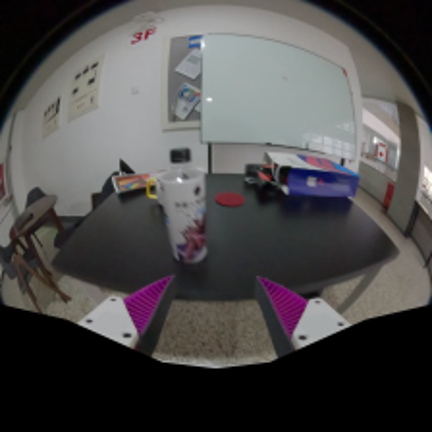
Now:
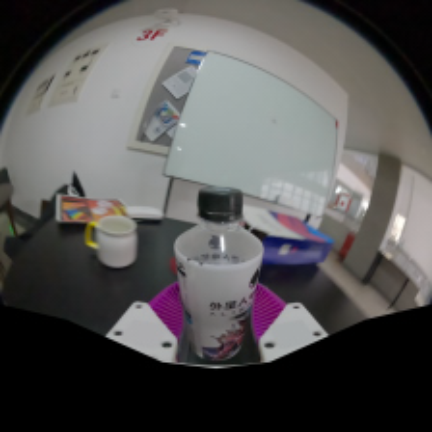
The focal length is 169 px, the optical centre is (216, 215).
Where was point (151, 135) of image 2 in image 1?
[181, 115]
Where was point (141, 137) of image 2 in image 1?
[173, 118]
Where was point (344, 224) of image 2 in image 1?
[385, 175]
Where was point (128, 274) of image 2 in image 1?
hidden
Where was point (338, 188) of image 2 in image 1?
[374, 138]
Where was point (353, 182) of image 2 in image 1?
[386, 132]
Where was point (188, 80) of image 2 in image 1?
[196, 61]
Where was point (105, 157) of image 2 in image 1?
[144, 143]
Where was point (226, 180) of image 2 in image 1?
[257, 136]
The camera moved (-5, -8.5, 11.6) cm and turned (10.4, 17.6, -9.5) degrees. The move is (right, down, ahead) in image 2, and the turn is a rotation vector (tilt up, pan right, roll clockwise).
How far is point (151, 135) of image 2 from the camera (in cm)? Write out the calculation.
Same point in image 1: (181, 115)
Lens distortion: too large to triangulate
Depth by eye ~ 109.8 cm
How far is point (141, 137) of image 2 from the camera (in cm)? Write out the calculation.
Same point in image 1: (173, 118)
Lens distortion: too large to triangulate
Depth by eye ~ 108.5 cm
